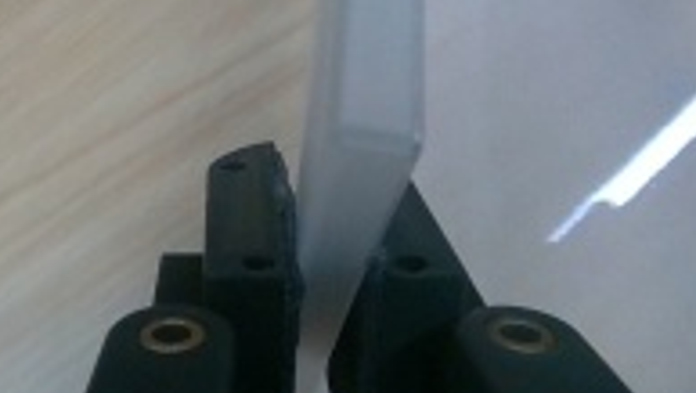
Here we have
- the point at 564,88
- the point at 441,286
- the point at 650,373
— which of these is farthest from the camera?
the point at 564,88

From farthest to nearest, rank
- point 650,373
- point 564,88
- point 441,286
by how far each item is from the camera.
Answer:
point 564,88
point 650,373
point 441,286

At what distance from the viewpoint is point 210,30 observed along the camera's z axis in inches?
6.74

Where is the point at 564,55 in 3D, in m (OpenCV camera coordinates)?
(0.043, -0.028, 0.166)

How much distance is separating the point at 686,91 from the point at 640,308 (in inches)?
1.83

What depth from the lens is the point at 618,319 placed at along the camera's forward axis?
14.1cm

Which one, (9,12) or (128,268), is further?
(9,12)

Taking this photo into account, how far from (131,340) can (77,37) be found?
119 millimetres

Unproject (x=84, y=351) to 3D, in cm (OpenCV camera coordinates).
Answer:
(-4.8, 2.8, 13.8)

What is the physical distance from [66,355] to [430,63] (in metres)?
0.093

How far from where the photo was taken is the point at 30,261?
5.74 inches

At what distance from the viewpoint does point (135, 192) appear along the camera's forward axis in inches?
6.00

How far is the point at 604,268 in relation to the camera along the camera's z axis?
0.145 metres

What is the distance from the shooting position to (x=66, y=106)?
0.162m

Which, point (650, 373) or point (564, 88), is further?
point (564, 88)

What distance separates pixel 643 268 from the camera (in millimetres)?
145

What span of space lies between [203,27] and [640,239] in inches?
3.84

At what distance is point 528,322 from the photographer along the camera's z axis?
3.12 inches

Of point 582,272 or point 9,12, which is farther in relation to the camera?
point 9,12

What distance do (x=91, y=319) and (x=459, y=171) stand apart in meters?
0.075

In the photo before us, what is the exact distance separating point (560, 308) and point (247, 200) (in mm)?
70

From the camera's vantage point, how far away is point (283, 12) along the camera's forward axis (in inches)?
6.81

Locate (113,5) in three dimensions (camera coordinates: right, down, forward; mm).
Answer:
(-54, -44, 175)
